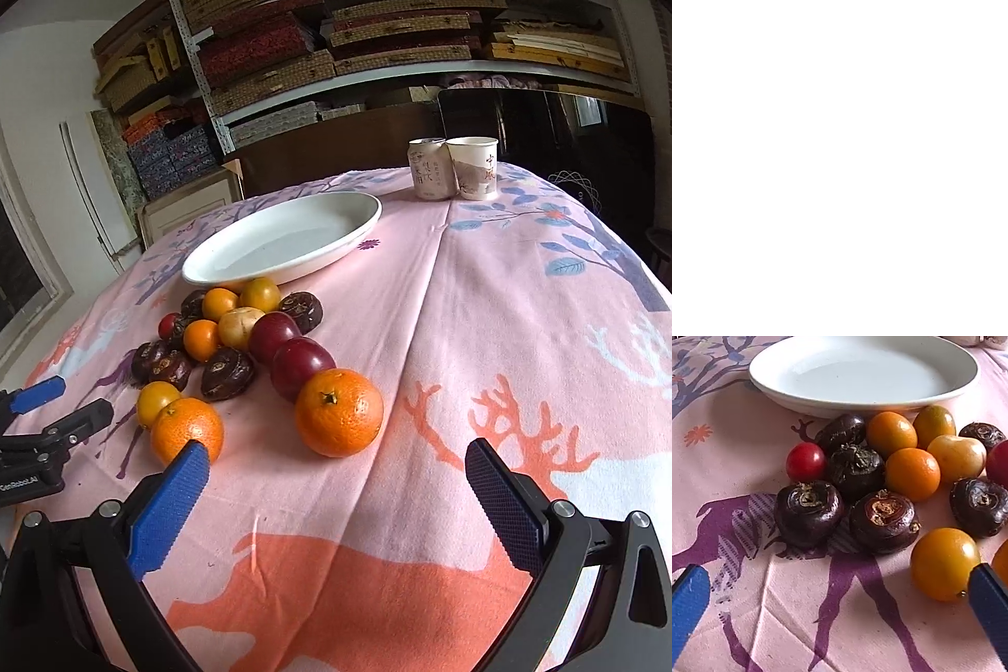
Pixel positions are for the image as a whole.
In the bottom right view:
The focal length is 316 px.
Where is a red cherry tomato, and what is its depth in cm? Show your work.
Pixel: (806, 460)
Opposite edges: (786, 462), (826, 462)
Span in the image = 826 - 786 = 40 px
Real span: about 2.9 cm
Depth = focal length * real span / span in the image = 316 * 2.9 / 40 = 22.9 cm
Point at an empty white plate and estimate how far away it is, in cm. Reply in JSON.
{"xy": [863, 373], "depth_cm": 36.1}
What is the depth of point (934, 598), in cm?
14.7
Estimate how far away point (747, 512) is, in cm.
21.4
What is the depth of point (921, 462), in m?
0.196
